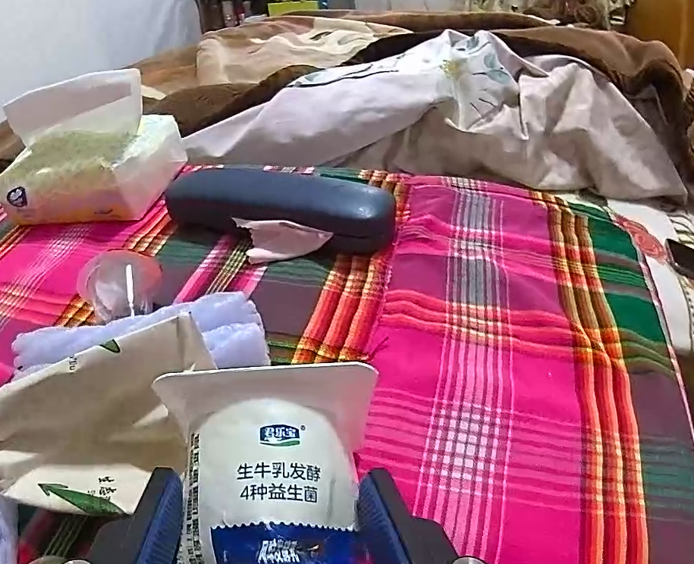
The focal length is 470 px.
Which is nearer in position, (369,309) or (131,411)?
(131,411)

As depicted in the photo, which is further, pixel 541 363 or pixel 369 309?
pixel 369 309

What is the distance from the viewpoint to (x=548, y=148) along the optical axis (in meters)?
0.57

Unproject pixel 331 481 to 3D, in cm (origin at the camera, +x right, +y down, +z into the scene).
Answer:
(-0.3, 4.8, 10.7)

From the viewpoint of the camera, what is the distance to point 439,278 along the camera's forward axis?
244 millimetres

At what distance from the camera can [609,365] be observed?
7.74 inches

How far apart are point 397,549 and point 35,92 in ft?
1.23

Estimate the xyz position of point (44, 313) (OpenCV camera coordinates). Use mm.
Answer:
(-174, 12, 231)

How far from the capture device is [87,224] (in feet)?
1.01

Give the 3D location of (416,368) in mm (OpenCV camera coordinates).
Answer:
(30, 36, 194)

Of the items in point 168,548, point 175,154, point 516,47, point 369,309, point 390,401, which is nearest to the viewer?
point 168,548

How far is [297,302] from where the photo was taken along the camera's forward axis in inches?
9.06

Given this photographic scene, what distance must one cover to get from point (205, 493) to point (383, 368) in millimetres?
108

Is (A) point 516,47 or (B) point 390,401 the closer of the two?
(B) point 390,401

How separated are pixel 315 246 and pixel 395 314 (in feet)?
0.20

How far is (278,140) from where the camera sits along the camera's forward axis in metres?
0.47

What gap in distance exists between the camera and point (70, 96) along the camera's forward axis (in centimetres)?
27.9

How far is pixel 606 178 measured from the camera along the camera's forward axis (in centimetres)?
58.3

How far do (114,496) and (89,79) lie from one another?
0.913 feet

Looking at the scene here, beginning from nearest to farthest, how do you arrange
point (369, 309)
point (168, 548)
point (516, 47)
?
point (168, 548) → point (369, 309) → point (516, 47)

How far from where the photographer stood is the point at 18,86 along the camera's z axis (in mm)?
1174

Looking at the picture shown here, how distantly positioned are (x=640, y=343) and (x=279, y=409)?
7.70 inches

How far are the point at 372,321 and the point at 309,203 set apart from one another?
0.08m
